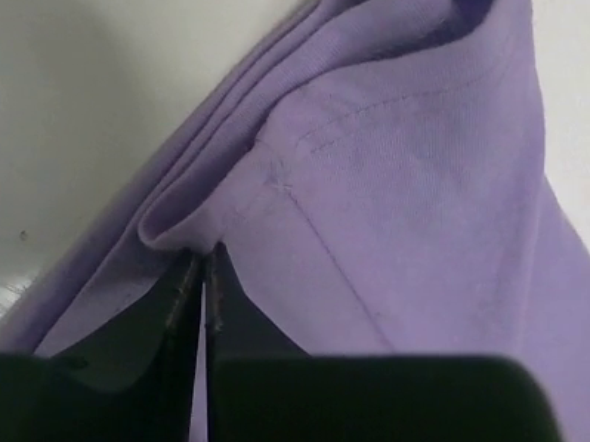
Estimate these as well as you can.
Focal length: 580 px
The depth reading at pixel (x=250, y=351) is 82 mm.
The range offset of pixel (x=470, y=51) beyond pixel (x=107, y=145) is 22 mm.
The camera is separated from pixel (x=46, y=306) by 134 mm.
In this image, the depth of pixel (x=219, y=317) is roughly 96 mm.
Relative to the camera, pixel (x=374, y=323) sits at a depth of 195 mm.
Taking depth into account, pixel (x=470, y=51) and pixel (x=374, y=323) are 91 mm apart.
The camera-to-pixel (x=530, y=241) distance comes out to 210 mm.
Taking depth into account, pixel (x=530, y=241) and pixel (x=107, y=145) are 151 mm apart.
